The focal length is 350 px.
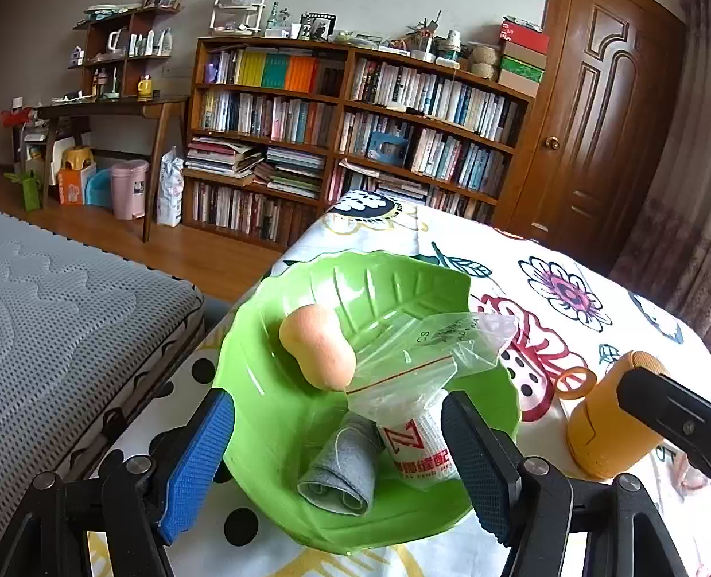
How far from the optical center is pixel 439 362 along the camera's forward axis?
0.574 ft

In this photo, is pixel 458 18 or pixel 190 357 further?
pixel 458 18

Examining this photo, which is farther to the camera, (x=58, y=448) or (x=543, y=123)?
(x=543, y=123)

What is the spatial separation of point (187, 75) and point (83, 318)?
168.0 cm

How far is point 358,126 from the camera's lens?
149.4 cm

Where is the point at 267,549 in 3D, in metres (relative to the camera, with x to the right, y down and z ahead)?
(-0.039, 0.120, 0.126)

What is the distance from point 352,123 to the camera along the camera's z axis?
1.49 m

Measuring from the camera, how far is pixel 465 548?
14.3 centimetres

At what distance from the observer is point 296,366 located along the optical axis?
0.704 feet

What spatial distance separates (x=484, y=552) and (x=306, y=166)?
164.2cm

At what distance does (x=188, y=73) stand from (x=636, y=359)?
2210 mm

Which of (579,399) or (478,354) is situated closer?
(478,354)

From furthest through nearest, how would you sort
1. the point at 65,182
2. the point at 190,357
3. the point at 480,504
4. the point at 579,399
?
the point at 65,182 > the point at 579,399 > the point at 190,357 > the point at 480,504

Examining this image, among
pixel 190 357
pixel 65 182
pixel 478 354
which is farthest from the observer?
pixel 65 182

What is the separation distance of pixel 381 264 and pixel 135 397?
536 millimetres

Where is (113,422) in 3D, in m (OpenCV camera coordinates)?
(-0.416, 0.232, 0.474)

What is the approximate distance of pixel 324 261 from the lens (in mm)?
262

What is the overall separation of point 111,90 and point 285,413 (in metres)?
2.40

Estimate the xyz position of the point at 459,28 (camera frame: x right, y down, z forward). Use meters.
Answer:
(0.505, -1.212, 1.270)

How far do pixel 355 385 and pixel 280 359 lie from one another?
51 mm

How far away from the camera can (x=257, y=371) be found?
7.47 inches

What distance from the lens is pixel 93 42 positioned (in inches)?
54.03

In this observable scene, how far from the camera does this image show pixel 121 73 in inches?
58.25
